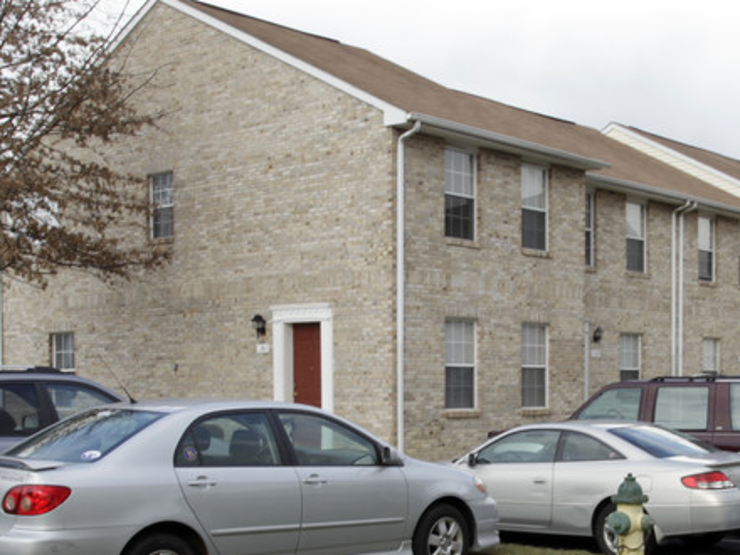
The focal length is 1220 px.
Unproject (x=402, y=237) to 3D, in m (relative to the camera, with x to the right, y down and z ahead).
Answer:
(0.52, -0.61, 18.96)

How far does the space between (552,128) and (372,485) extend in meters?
18.4

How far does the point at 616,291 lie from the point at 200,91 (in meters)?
9.12

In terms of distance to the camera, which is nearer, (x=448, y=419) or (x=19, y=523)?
(x=19, y=523)

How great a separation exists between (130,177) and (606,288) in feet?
31.4

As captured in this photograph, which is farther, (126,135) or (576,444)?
(126,135)

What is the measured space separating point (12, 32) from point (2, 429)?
37.9ft

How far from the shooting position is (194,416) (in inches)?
342

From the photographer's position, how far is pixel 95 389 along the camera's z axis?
11.7 meters

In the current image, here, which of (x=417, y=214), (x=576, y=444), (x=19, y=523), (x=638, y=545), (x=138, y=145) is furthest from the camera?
(x=138, y=145)

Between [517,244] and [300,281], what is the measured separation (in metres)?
3.88

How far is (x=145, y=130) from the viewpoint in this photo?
77.0 ft

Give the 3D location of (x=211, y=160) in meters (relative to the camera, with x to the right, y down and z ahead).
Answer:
(-2.83, -2.09, 22.14)

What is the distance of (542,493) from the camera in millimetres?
12151

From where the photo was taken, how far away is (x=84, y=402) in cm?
1139

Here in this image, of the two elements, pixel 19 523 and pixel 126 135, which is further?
pixel 126 135

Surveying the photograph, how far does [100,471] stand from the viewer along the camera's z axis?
8.01 metres

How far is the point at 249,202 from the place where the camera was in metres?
21.3

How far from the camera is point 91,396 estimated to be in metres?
11.5

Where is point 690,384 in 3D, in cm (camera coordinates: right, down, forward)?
(396, 132, 1490)

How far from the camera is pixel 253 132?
2135 centimetres

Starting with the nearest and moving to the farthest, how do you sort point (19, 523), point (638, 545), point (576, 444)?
point (19, 523) < point (638, 545) < point (576, 444)

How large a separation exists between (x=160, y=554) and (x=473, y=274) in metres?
12.7
